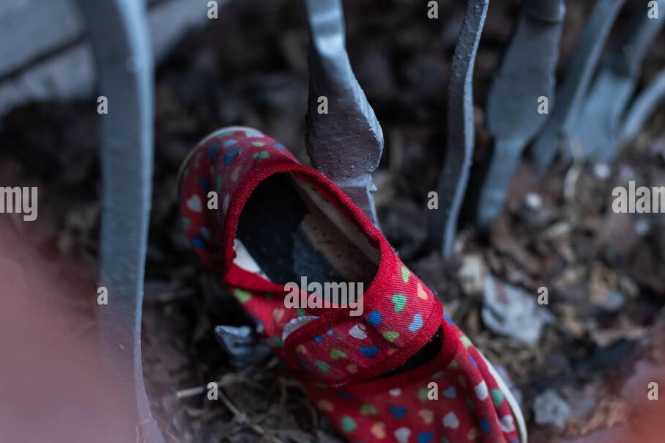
**Which is farther out, the red child's shoe or the surface at (630,268)?
1) the red child's shoe 2) the surface at (630,268)**
2) the surface at (630,268)

**Which is farther out, the surface at (415,83) or the surface at (572,407)?
1) the surface at (415,83) 2) the surface at (572,407)**
1) the surface at (415,83)

**What's the spatial distance between the gray stone at (513,311) and the surface at (415,83)?
1) 11.9 centimeters 2) 5.6 centimeters**
1) 11.9 centimeters

**What's the as-the-crow-flies distance from the red child's shoe at (356,336) to the surface at (572,407)?
1) 96.9 centimeters 2) 47.9 centimeters 3) 11.7 centimeters 4) 23.6 centimeters**
3) 11.7 centimeters

**please estimate depth for the gray stone at (513,311)
1) 26.3 centimeters 2) 49.7 centimeters**
2) 49.7 centimeters

**For this image, determine the depth of the surface at (550,331).
1) 49.7 centimeters 2) 26.8 centimeters 3) 92.1 centimeters**
1) 49.7 centimeters

**Distance between the surface at (630,268) and the surface at (550,331) please
1) 7.9 centimeters 2) 5.0 centimeters**
2) 5.0 centimeters

